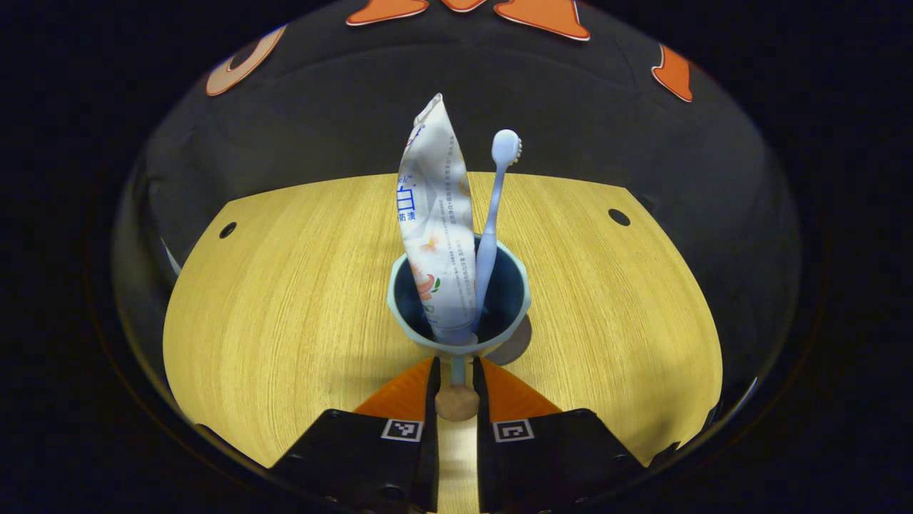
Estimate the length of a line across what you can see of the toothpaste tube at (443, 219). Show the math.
Real span ≈ 3.3 cm
Edge pixels: (399, 224), (471, 217)
Span in pixels = √((471 − 399)² + (224 − 217)²) = 72 px
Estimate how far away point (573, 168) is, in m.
0.45
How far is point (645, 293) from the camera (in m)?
0.26
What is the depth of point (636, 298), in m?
0.26
